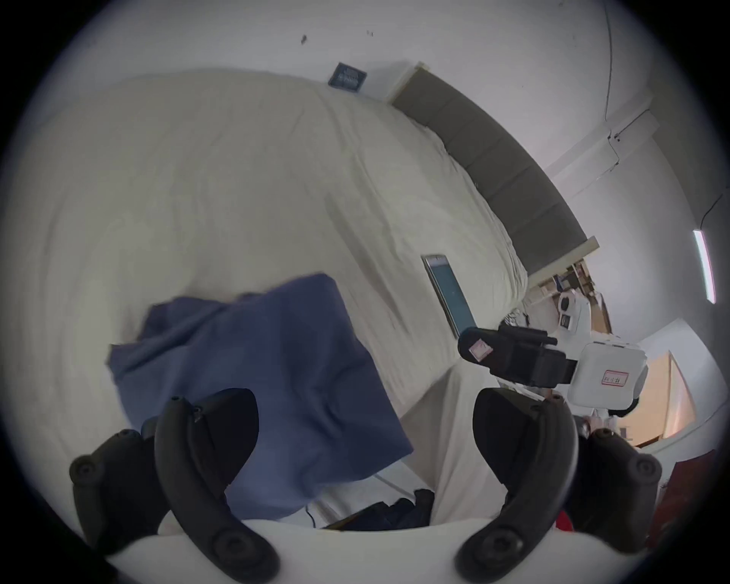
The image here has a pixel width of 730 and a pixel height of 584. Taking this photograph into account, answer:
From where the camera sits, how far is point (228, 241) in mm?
212

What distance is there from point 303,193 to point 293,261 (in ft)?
0.40

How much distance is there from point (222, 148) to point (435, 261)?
1.427 feet

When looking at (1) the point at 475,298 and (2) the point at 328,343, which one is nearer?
(2) the point at 328,343

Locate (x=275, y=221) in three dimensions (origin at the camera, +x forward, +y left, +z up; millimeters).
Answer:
(255, 116, 92)

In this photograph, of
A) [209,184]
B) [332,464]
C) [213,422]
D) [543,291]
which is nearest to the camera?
[213,422]

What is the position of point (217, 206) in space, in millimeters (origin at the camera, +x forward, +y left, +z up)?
(216, 184, 108)

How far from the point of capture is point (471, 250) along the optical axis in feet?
1.71

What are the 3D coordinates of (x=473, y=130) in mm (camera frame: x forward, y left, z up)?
(648, -440, 665)

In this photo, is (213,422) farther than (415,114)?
No

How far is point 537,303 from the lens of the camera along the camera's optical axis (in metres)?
2.47

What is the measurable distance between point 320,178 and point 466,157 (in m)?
0.71

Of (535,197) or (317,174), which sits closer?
(317,174)

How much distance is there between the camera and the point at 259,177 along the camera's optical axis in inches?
10.47

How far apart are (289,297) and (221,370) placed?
10.2 centimetres

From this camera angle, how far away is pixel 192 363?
0.14 metres

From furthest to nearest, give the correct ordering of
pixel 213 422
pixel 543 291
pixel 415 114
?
pixel 543 291 > pixel 415 114 > pixel 213 422

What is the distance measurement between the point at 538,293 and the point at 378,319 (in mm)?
3244

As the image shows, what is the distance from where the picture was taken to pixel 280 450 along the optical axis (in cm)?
16.0

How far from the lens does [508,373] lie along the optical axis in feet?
0.57

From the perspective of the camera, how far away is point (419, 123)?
0.80 m

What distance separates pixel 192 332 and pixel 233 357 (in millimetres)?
46

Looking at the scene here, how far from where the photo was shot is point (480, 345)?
0.20 m
